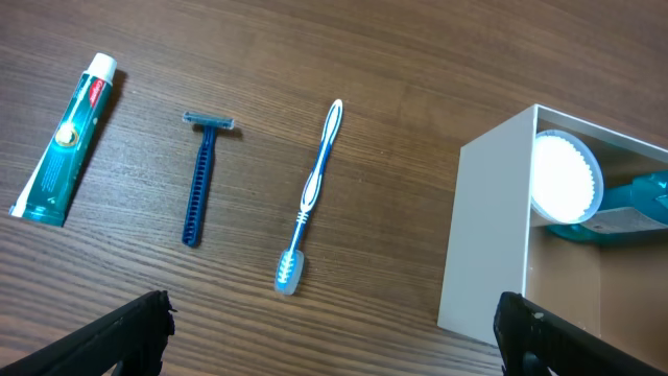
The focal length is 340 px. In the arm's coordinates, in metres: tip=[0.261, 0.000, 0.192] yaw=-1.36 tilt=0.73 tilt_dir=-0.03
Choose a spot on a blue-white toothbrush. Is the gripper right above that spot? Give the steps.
Blue-white toothbrush: at (290, 262)
Spot straight below the gripper: (284, 286)
Error right in the image ≈ 0.004 m
Error up in the image ≈ 0.019 m
Image right, in the arm's axes = (cos(yaw), sin(yaw)) = (cos(-1.36), sin(-1.36)) = (0.209, -0.978)
Image up, in the arm's axes = (-sin(yaw), cos(yaw)) = (0.978, 0.209)
Move = error right × image right + error up × image up = 0.004 × (0.209, -0.978) + 0.019 × (0.978, 0.209) = (0.019, 0.000) m
Target = tip + move = (0.261, 0.000) + (0.019, 0.000) = (0.280, 0.000) m
Length of the move = √(0.019² + 0.000²) = 0.019 m
Lined up (within 0.02 m)? 0.019 < 0.02, so yes
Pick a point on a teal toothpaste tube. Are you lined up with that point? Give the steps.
Teal toothpaste tube: at (43, 203)
Spot straight below the gripper: (284, 286)
Error right in the image ≈ -0.186 m
Error up in the image ≈ 0.060 m
Image right, in the arm's axes = (cos(yaw), sin(yaw)) = (cos(-1.36), sin(-1.36)) = (0.209, -0.978)
Image up, in the arm's axes = (-sin(yaw), cos(yaw)) = (0.978, 0.209)
Move = error right × image right + error up × image up = -0.186 × (0.209, -0.978) + 0.060 × (0.978, 0.209) = (0.020, 0.194) m
Target = tip + move = (0.261, 0.000) + (0.020, 0.194) = (0.281, 0.194) m
Length of the move = √(0.020² + 0.194²) = 0.195 m
Lined up (within 0.02 m)? 0.195 ≥ 0.02, so no
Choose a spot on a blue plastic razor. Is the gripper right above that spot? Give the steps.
Blue plastic razor: at (212, 123)
Spot straight below the gripper: (284, 286)
Error right in the image ≈ -0.067 m
Error up in the image ≈ 0.134 m
Image right, in the arm's axes = (cos(yaw), sin(yaw)) = (cos(-1.36), sin(-1.36)) = (0.209, -0.978)
Image up, in the arm's axes = (-sin(yaw), cos(yaw)) = (0.978, 0.209)
Move = error right × image right + error up × image up = -0.067 × (0.209, -0.978) + 0.134 × (0.978, 0.209) = (0.117, 0.094) m
Target = tip + move = (0.261, 0.000) + (0.117, 0.094) = (0.378, 0.094) m
Length of the move = √(0.117² + 0.094²) = 0.150 m
Lined up (within 0.02 m)? 0.150 ≥ 0.02, so no
